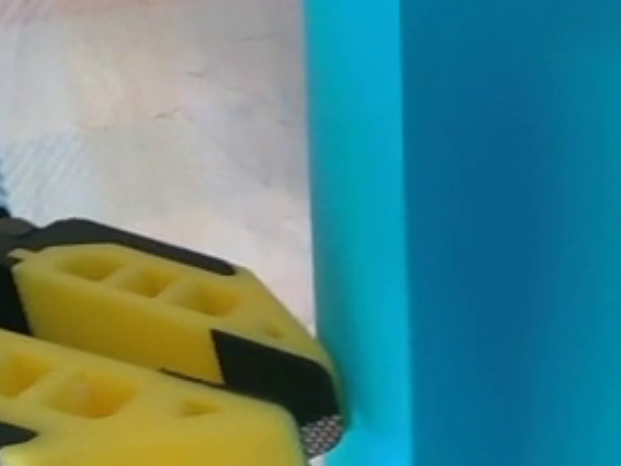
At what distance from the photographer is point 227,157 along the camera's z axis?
0.281 meters

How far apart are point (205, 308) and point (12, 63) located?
1.308 ft

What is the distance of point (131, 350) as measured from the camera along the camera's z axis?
0.158 m

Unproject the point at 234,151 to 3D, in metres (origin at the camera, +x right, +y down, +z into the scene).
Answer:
(-0.023, -0.025, 0.274)

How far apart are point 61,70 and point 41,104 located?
6.1cm

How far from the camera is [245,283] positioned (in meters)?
0.167

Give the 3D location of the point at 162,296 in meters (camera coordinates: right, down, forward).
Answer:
(-0.025, 0.011, 0.160)

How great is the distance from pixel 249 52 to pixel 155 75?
3.15 inches

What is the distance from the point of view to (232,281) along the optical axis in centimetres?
16.8

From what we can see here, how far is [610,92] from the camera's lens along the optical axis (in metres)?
0.128

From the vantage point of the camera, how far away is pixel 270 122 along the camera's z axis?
247mm

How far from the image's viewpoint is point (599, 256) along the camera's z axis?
0.137 meters

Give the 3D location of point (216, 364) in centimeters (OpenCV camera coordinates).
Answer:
(-1.5, 2.2, 15.2)

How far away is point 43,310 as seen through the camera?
6.42 inches

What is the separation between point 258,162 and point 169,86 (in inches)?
2.58

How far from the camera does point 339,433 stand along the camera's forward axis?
149 mm
